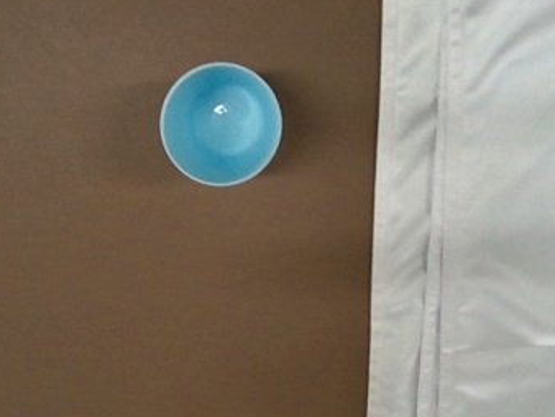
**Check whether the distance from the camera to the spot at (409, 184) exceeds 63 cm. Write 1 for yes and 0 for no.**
0

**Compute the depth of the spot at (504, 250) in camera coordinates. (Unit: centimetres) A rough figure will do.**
51 cm

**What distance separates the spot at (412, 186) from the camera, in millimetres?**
498 mm

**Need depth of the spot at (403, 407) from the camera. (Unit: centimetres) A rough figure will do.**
53 cm

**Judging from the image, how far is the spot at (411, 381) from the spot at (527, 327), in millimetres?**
101 mm

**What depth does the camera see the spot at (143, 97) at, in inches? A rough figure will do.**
19 in

